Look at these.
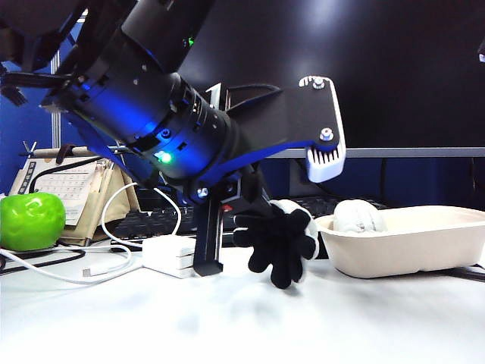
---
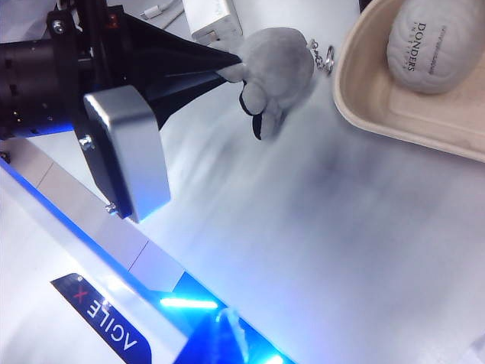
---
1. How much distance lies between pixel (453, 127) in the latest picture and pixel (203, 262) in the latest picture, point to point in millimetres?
The distance is about 223mm.
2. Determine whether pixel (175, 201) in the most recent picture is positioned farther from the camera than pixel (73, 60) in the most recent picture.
yes
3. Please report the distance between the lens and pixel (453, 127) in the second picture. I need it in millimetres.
I'd estimate 251mm.
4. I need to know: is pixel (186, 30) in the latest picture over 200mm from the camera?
yes
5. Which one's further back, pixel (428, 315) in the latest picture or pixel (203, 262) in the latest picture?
Pixel (203, 262) in the latest picture is the more distant one.
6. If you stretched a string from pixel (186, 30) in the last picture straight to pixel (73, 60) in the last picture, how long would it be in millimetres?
Just about 206mm.
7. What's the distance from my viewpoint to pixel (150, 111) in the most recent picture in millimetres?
Looks like 156mm.
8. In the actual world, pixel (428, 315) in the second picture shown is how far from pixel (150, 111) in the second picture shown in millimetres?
Approximately 220mm.
